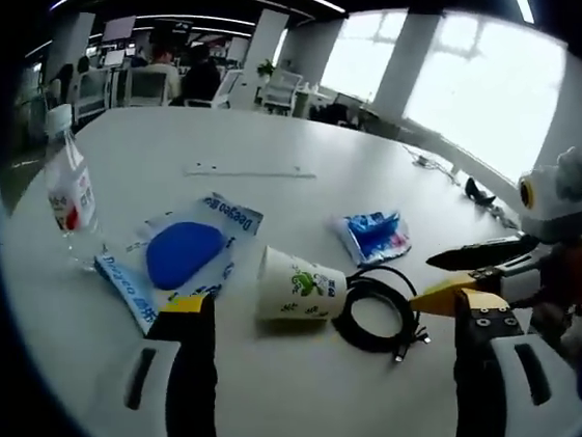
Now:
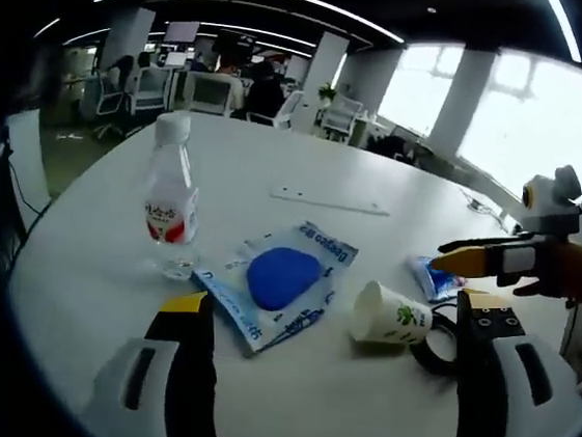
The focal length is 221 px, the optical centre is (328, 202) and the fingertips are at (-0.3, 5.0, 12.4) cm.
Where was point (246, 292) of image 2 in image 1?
[145, 273]
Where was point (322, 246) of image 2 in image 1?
[225, 215]
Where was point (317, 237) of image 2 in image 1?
[221, 206]
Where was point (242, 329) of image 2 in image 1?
[134, 312]
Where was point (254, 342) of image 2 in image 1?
[147, 324]
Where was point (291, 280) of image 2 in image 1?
[189, 256]
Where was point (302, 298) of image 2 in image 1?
[201, 273]
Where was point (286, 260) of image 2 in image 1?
[187, 234]
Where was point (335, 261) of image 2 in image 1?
[239, 229]
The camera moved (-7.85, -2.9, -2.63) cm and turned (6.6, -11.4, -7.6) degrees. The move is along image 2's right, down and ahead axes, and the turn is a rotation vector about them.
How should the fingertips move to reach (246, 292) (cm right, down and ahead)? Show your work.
Same point in image 1: (145, 273)
Lens distortion: too large to triangulate
Depth by eye ≈ 21.9 cm
Right of the camera ≈ -9.2 cm
Down from the camera ≈ 10.0 cm
Offset = (right, down, depth) - fingertips = (-9.2, 10.0, 21.9) - (-0.3, 5.0, 12.4) = (-8.9, 5.0, 9.5) cm
Is that point where the fingertips would close? no
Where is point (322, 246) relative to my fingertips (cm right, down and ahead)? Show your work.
Same point in image 1: (225, 215)
Lens distortion: too large to triangulate
Depth by eye ≈ 32.8 cm
Right of the camera ≈ -1.0 cm
Down from the camera ≈ 6.7 cm
Offset = (right, down, depth) - fingertips = (-1.0, 6.7, 32.8) - (-0.3, 5.0, 12.4) = (-0.7, 1.7, 20.4) cm
Is that point where the fingertips would close? no
